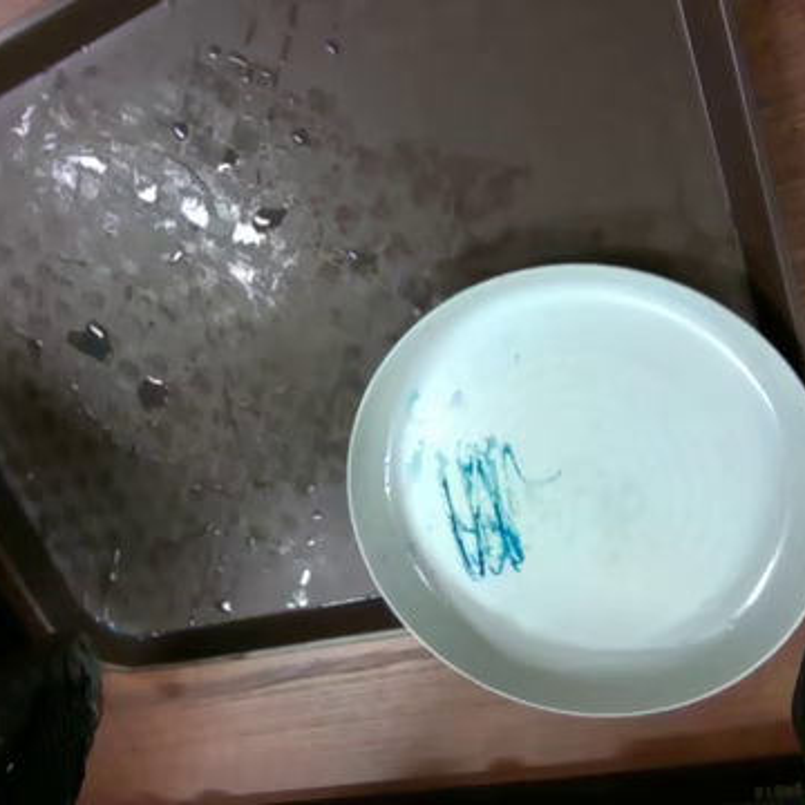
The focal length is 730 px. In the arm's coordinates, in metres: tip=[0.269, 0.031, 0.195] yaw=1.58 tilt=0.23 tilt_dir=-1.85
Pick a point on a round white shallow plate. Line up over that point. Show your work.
Round white shallow plate: at (595, 472)
Spot straight below the gripper: (563, 308)
Gap right in the image ≈ 0.017 m
Gap up in the image ≈ -0.068 m
Image right, in the arm's axes = (cos(yaw), sin(yaw)) = (cos(1.58), sin(1.58)) = (-0.009, 1.000)
Image up, in the arm's axes = (-sin(yaw), cos(yaw)) = (-1.000, -0.009)
Move = gap right · image right + gap up · image up = 0.017 · (-0.009, 1.000) + (-0.068) · (-1.000, -0.009) = (0.068, 0.018) m
New position = tip + move = (0.269, 0.031) + (0.068, 0.018) = (0.337, 0.049) m
Length of the move = √(0.068² + 0.018²) = 0.070 m
Lined up before the move (within 0.02 m)? 0.070 ≥ 0.02, so no
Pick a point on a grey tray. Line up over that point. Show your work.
Grey tray: at (148, 220)
Spot straight below the gripper: (563, 308)
Gap right in the image ≈ -0.180 m
Gap up in the image ≈ 0.027 m
Image right, in the arm's axes = (cos(yaw), sin(yaw)) = (cos(1.58), sin(1.58)) = (-0.009, 1.000)
Image up, in the arm's axes = (-sin(yaw), cos(yaw)) = (-1.000, -0.009)
Move = gap right · image right + gap up · image up = -0.180 · (-0.009, 1.000) + 0.027 · (-1.000, -0.009) = (-0.025, -0.180) m
New position = tip + move = (0.269, 0.031) + (-0.025, -0.180) = (0.244, -0.149) m
Length of the move = √((-0.025)² + (-0.180)²) = 0.182 m
Lined up before the move (within 0.02 m)? 0.182 ≥ 0.02, so no
